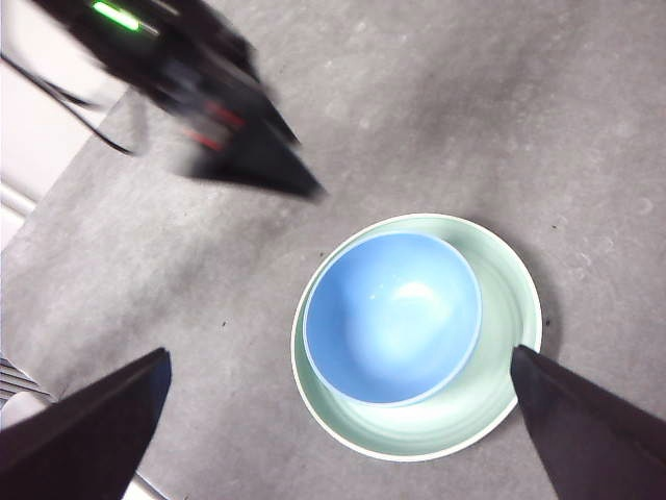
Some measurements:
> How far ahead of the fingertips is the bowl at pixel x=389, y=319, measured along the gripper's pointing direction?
241mm
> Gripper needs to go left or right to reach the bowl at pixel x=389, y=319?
right
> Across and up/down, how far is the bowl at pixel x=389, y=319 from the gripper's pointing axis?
right 40mm and down 125mm
